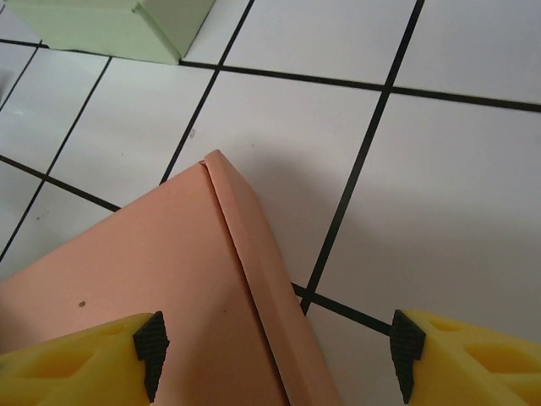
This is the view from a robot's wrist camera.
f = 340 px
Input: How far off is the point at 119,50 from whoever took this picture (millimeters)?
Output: 226 millimeters
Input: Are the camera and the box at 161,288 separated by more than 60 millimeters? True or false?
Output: True
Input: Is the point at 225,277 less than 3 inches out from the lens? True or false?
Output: False
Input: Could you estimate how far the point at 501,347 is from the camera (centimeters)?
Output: 6.9 centimeters
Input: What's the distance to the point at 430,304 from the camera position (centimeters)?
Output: 12.1 centimeters
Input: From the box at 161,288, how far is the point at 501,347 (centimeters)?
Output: 9.8 centimeters
